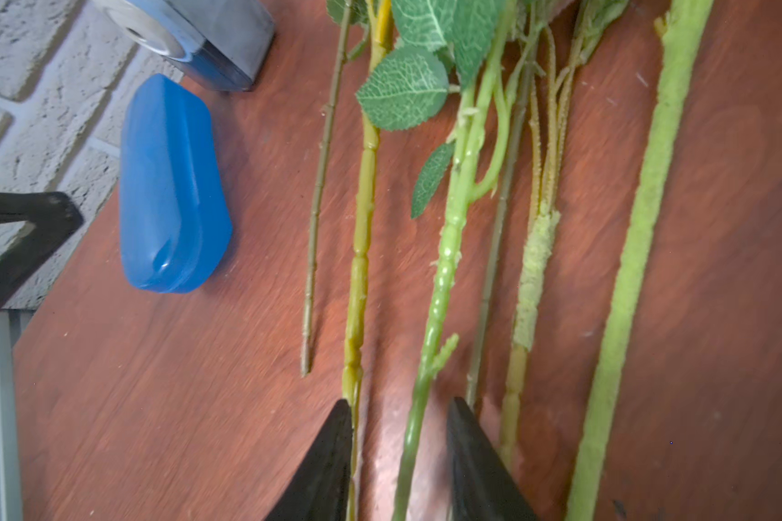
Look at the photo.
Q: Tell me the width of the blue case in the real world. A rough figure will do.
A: It measures about 6 centimeters.
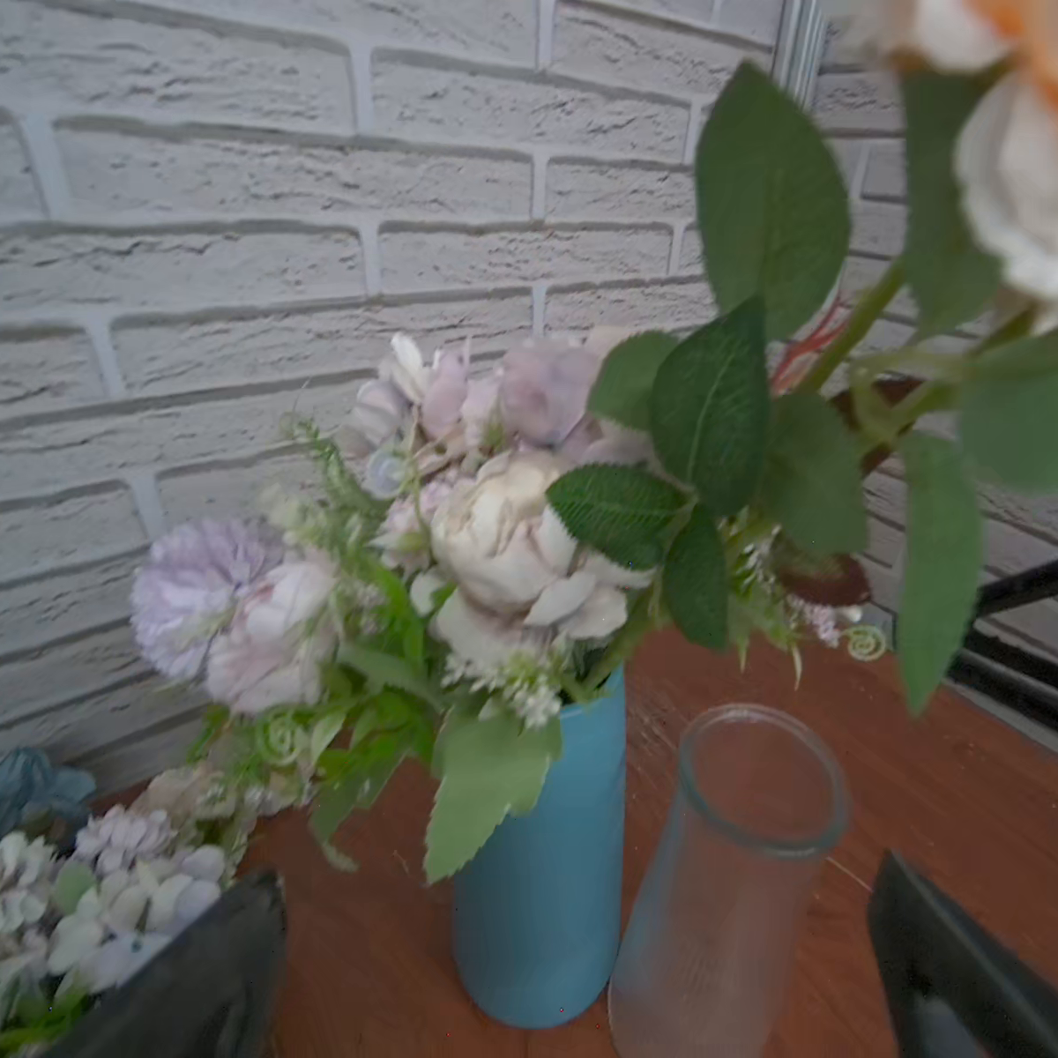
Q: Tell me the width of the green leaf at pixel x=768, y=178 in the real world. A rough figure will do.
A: It measures about 3 centimeters.
